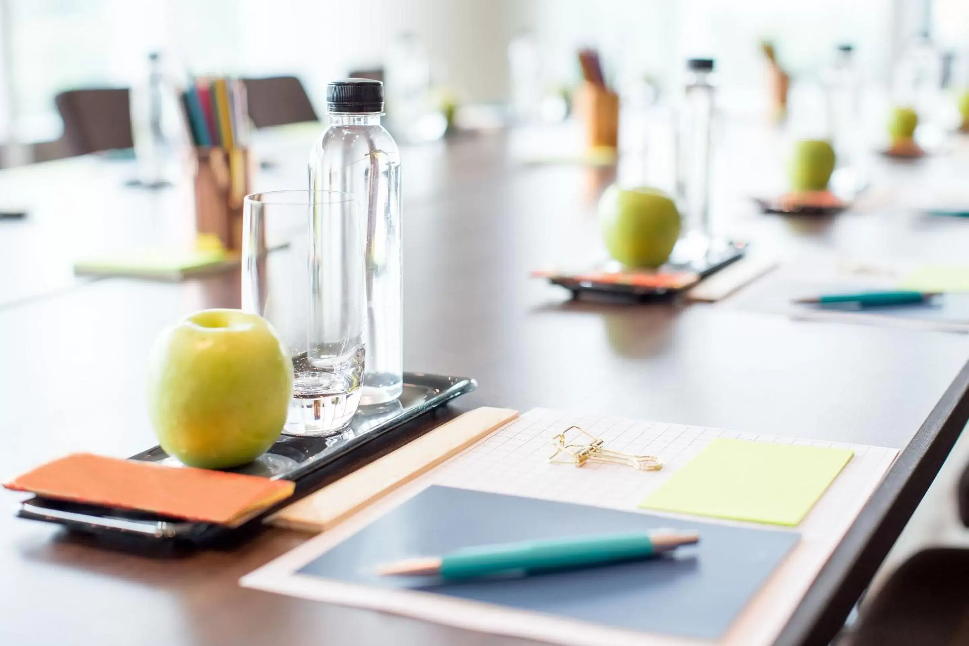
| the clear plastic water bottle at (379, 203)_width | 5 cm |
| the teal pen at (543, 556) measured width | 1 cm |
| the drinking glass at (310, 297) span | 12 cm |
